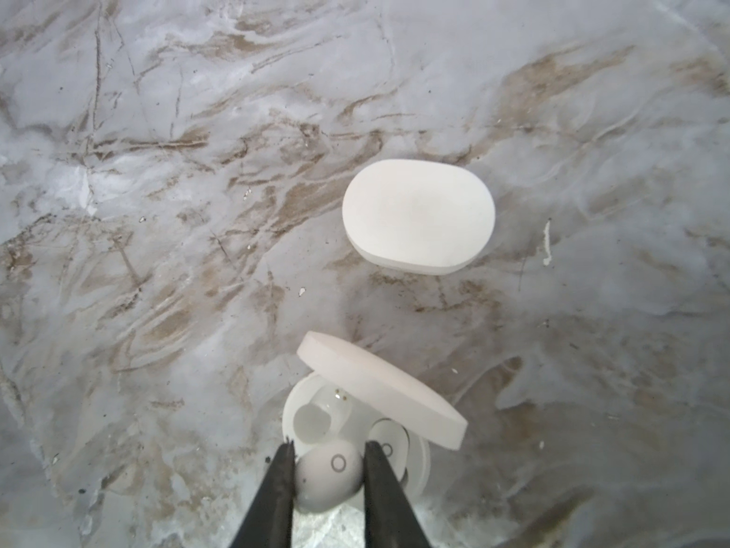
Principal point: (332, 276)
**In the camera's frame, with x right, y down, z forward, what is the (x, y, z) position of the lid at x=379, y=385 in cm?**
1.5, 2.9, 9.1

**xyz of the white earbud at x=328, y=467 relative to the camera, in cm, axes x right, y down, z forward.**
0.0, 4.8, 8.6

